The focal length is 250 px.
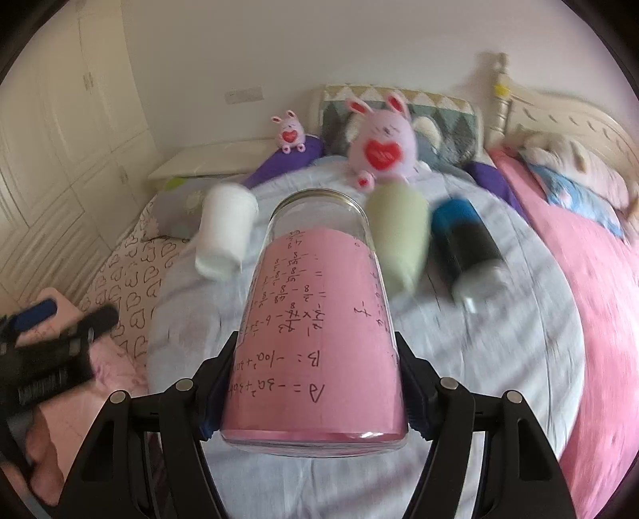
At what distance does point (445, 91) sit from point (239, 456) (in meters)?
1.344

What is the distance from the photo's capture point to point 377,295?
9.8 cm

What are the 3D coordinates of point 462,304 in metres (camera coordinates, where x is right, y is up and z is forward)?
(0.145, -0.030, 0.210)

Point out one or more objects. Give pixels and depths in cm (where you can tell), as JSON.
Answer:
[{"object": "soft quilt", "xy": [499, 359], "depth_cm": 17.3}, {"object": "smooth glass cup", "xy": [316, 327]}]

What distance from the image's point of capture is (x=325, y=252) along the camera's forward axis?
0.099 m

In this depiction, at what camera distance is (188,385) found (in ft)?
0.232

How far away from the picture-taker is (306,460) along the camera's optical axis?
0.478 feet

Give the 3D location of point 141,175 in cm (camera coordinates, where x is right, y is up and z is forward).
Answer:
(-137.2, 78.6, 149.0)

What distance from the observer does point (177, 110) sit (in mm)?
1243

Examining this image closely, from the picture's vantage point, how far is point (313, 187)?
15.07 inches

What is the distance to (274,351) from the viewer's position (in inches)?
2.86

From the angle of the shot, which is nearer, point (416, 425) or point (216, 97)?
point (416, 425)

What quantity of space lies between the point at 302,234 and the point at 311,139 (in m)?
0.958

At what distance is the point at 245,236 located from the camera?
0.864 ft

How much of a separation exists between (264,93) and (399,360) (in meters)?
1.457

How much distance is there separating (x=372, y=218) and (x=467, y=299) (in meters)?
0.122

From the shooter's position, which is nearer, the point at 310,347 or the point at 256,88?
the point at 310,347

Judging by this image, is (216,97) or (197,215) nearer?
(197,215)
